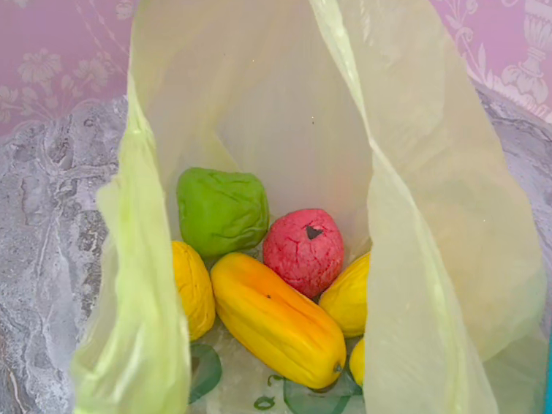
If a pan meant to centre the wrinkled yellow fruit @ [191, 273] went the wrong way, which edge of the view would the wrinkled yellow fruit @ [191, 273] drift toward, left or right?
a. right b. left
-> b
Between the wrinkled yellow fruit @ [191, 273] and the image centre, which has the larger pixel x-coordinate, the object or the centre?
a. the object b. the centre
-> b
